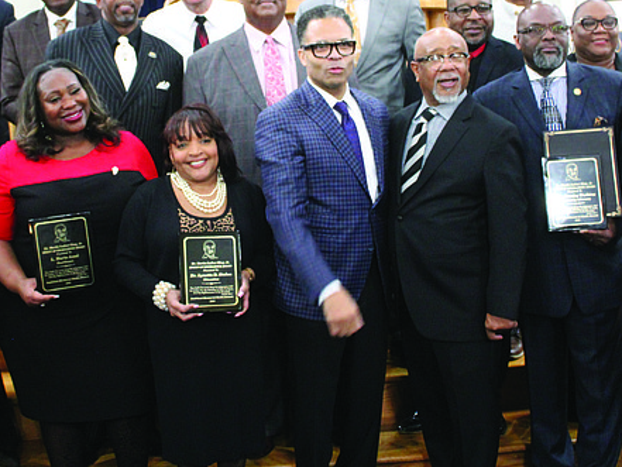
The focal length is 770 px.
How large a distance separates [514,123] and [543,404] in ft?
3.08

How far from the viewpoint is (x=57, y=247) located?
7.73 feet

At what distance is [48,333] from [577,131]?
1.80 metres

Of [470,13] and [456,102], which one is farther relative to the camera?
[470,13]

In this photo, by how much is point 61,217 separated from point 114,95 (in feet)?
2.52

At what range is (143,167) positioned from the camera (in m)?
2.64

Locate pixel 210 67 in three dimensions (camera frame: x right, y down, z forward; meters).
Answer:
(-0.38, -0.63, 2.91)

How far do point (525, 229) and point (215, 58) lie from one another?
4.38ft

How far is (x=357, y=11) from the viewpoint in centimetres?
338

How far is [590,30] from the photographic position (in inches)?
115

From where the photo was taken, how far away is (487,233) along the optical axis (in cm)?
237

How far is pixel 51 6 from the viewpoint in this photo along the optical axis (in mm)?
3548

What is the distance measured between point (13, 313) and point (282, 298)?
0.89 metres

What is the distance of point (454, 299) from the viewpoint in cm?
235

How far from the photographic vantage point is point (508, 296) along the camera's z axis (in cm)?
230

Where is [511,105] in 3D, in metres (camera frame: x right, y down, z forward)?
(0.66, -0.43, 2.56)

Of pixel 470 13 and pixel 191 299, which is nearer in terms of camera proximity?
pixel 191 299

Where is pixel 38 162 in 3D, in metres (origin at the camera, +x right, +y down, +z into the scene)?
(-0.89, -0.23, 2.53)

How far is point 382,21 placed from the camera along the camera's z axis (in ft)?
10.7

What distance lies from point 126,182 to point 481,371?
1.30 metres

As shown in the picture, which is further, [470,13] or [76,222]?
[470,13]
